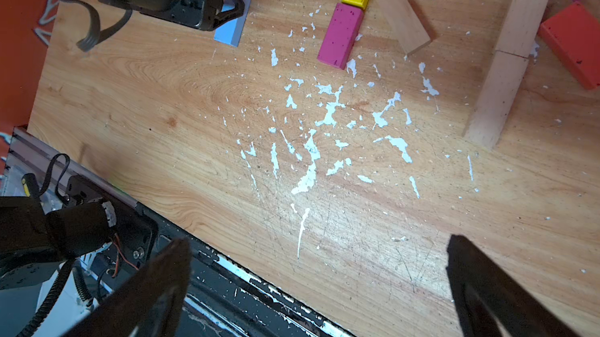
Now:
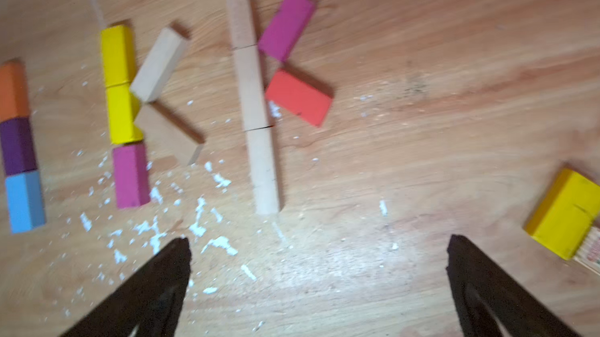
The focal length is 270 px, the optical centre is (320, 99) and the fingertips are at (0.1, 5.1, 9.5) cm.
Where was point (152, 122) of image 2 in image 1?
out of view
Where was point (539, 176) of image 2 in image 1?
out of view
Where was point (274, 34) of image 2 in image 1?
out of view
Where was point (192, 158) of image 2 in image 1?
[412, 51]
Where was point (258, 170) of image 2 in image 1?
[491, 96]
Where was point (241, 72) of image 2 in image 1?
out of view
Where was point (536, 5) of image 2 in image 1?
out of view
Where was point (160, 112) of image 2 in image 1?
out of view
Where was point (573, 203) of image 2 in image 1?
out of view
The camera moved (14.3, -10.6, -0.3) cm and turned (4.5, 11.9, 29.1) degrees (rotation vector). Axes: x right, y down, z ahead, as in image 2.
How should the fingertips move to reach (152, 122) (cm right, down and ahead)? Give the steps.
Match in image 1: out of view, so can't triangulate
Estimated depth ≈ 28.6 cm
Right of the camera ≈ -17.9 cm
Down from the camera ≈ 2.3 cm
From the fingertips = (right, down, depth) − fingertips = (-17.9, 2.3, 28.6) − (0.1, 5.1, 9.5) = (-18.0, -2.8, 19.1) cm
Is that point where the fingertips would close? no
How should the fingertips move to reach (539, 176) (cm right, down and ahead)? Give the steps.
Match in image 1: out of view, so can't triangulate
Estimated depth ≈ 22.9 cm
Right of the camera ≈ 18.7 cm
Down from the camera ≈ 6.1 cm
From the fingertips = (right, down, depth) − fingertips = (18.7, 6.1, 22.9) − (0.1, 5.1, 9.5) = (18.6, 1.0, 13.4) cm
Is that point where the fingertips would close? no
